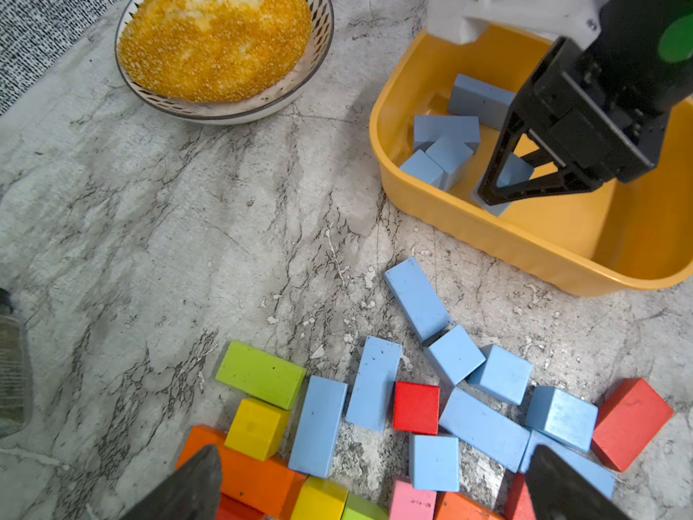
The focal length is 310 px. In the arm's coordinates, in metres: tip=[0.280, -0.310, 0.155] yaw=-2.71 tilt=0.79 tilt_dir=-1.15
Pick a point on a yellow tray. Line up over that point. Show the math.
Yellow tray: at (540, 260)
Spot straight below the gripper: (366, 422)
Error right in the picture ≈ 0.125 m
Error up in the picture ≈ 0.101 m
Picture right, in the arm's axes = (cos(yaw), sin(yaw)) = (cos(-2.71), sin(-2.71)) = (-0.908, -0.418)
Picture up, in the arm's axes = (-sin(yaw), cos(yaw)) = (0.418, -0.908)
Move = error right · picture right + error up · picture up = 0.125 · (-0.908, -0.418) + 0.101 · (0.418, -0.908) = (-0.071, -0.144) m
Goal = tip + move = (0.280, -0.310) + (-0.071, -0.144) = (0.209, -0.454) m
Distance to move = √((-0.071)² + (-0.144)²) = 0.161 m
Lined up before moving (within 0.02 m)? 0.161 ≥ 0.02, so no
